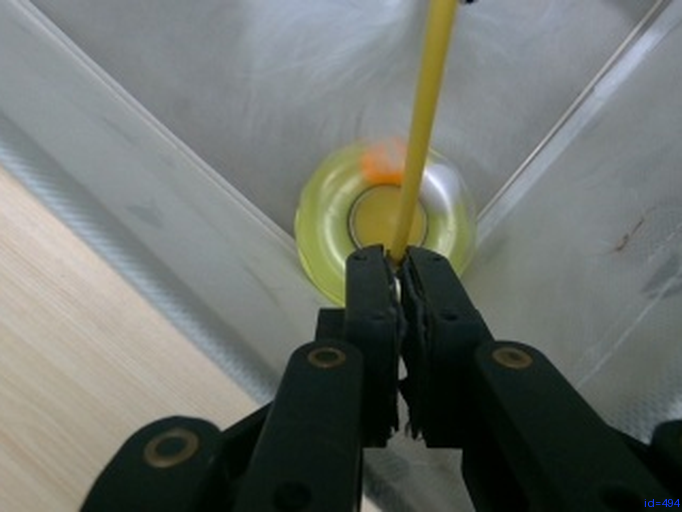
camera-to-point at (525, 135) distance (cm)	26.2
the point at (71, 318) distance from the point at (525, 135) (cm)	29.5
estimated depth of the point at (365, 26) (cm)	26.4
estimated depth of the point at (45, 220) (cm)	28.8
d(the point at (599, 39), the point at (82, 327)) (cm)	35.0
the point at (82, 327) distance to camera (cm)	29.0
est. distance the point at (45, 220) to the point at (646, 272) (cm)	31.2
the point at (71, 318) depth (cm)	29.0
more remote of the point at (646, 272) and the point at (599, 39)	point at (599, 39)
